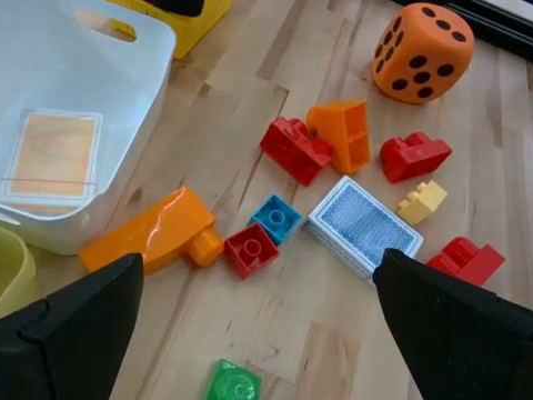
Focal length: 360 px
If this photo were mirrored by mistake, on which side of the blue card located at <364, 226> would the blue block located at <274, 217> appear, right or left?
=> right
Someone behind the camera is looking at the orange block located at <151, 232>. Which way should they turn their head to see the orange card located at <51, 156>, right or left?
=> left
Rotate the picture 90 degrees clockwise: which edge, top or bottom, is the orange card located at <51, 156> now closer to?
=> top
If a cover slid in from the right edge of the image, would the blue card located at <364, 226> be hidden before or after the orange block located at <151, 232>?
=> before
